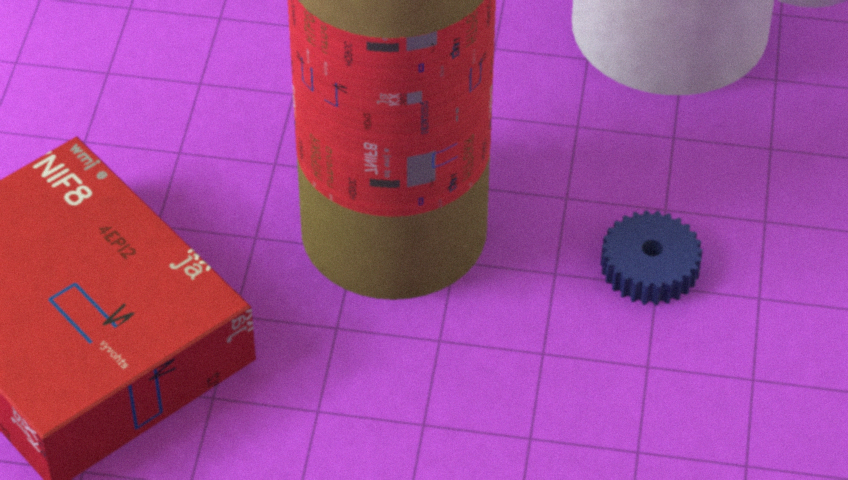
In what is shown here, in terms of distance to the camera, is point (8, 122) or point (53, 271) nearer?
point (53, 271)

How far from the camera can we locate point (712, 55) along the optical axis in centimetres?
76.6

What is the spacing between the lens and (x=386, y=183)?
67.8 centimetres

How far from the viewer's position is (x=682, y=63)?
2.515ft

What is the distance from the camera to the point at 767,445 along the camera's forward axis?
68.5 cm

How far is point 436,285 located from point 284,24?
131 millimetres

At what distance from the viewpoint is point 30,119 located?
77.0cm

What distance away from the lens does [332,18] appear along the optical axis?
2.077 ft

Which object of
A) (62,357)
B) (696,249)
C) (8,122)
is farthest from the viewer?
(8,122)

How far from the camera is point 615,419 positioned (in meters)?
0.691

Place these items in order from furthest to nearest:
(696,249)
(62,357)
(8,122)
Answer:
(8,122), (696,249), (62,357)

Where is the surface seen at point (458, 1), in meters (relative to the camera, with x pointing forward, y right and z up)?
(0.631, 0.009, 0.065)

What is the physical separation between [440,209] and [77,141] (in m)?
0.121

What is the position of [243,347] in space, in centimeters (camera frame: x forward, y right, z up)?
(69.5, -5.5, -3.3)

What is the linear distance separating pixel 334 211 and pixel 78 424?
102 millimetres

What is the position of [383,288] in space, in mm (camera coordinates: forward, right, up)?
(716, -13, -15)

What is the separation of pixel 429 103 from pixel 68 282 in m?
0.124

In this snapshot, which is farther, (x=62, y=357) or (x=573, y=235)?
(x=573, y=235)

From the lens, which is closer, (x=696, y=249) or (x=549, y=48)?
(x=696, y=249)

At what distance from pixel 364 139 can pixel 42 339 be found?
11.2 centimetres

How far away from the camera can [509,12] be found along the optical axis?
804 millimetres

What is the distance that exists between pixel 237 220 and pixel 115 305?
0.233 feet

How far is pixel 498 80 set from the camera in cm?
78.2
